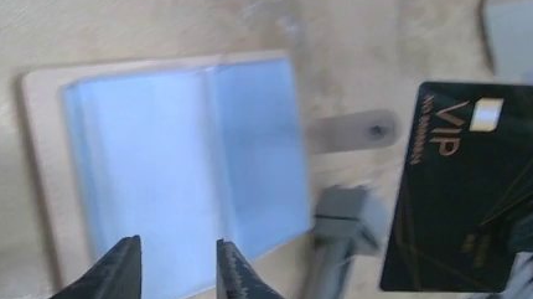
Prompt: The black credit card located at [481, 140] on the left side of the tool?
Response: no

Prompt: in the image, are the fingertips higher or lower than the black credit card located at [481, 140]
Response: The fingertips are lower in the image.

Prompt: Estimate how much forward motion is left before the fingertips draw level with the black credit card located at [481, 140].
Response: Around 0.04m forward.

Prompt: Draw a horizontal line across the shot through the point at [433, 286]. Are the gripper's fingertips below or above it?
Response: In the shot, the gripper's fingertips are above the point at [433, 286].

